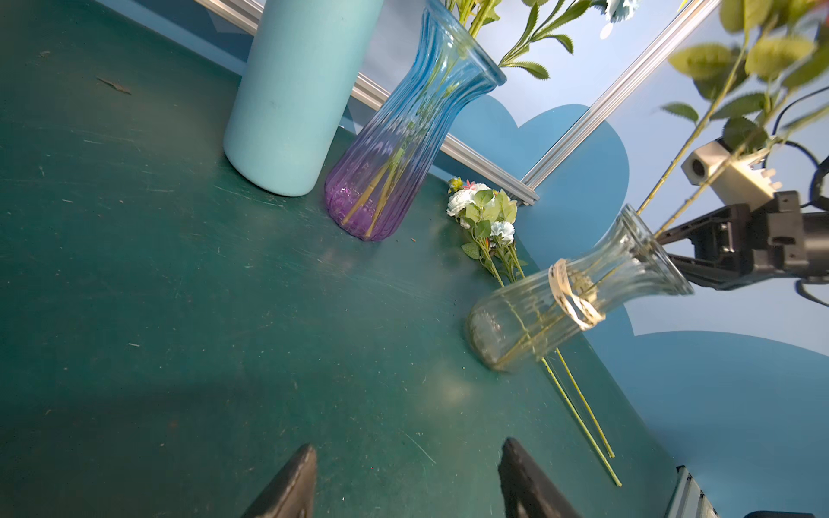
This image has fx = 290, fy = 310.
<question>is it lined up with the vase at 375,178 within 3.3 cm or not</question>
<answer>no</answer>
<question>How far forward, along the gripper's axis, is the vase at 375,178 from the tips of the jaws?</question>
<answer>26 cm from the fingertips.</answer>
